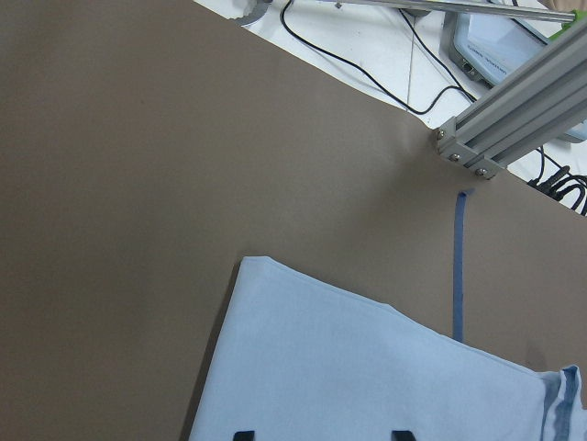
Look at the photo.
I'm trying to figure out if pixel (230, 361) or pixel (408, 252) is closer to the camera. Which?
Comparing pixel (230, 361) and pixel (408, 252), the smaller distance from the camera belongs to pixel (230, 361).
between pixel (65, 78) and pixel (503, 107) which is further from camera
Ranking pixel (65, 78) and pixel (503, 107) by depth, the farther comes out as pixel (503, 107).
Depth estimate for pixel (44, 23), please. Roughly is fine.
Along the camera's viewing axis, pixel (44, 23) is 11 in out.
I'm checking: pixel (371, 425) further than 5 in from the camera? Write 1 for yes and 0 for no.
1
